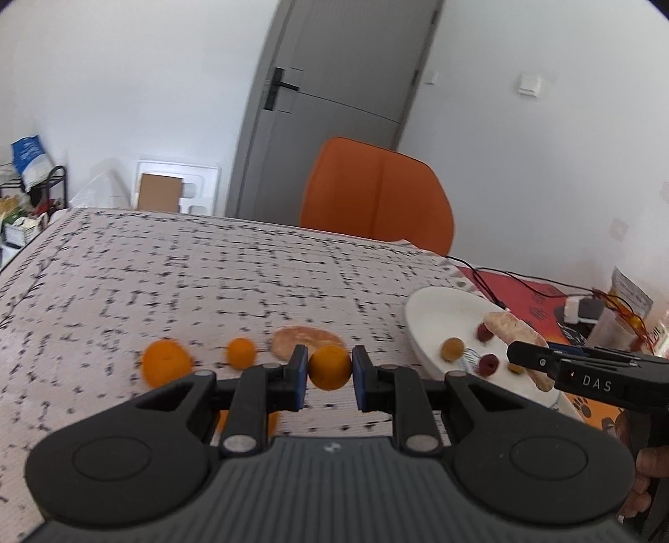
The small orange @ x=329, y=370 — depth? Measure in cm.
That's 13.3cm.
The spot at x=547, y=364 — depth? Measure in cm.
That's 17.0cm.
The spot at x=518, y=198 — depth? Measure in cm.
That's 92.4cm.
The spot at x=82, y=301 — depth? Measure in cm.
That's 22.1cm.
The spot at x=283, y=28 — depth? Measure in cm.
That's 116.9cm.
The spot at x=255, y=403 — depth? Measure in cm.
That's 7.6cm.
